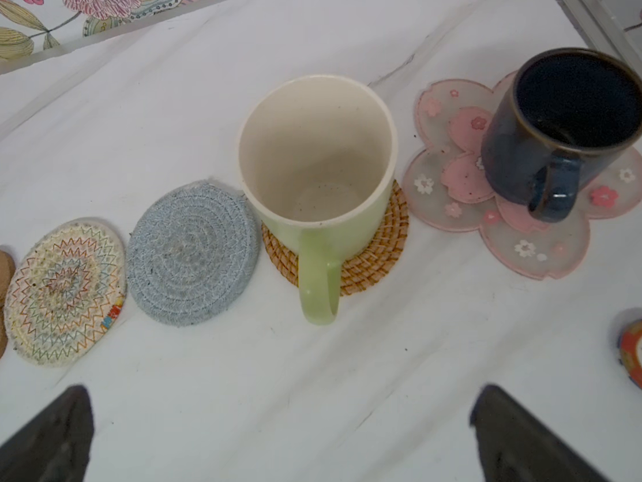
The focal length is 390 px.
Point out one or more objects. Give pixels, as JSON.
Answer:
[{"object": "green mug", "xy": [317, 171]}]

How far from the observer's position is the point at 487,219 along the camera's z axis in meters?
0.281

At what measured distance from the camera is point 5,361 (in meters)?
0.288

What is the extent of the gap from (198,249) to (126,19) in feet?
1.005

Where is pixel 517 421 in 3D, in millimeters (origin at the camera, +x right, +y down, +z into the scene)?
(39, 34, 90)

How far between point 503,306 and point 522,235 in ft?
0.155

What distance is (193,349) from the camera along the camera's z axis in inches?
10.95

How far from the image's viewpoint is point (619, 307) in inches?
10.29

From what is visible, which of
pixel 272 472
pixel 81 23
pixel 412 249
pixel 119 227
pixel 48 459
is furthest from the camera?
pixel 81 23

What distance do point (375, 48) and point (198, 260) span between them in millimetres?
229

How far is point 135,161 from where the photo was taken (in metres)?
0.328

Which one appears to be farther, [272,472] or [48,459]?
[272,472]

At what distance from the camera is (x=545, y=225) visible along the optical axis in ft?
0.903

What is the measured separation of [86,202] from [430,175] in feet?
0.945

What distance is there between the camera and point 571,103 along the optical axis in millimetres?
241

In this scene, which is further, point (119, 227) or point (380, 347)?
point (119, 227)

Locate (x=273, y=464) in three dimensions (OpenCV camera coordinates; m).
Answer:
(-0.031, 0.126, 0.255)

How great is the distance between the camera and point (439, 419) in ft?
0.833
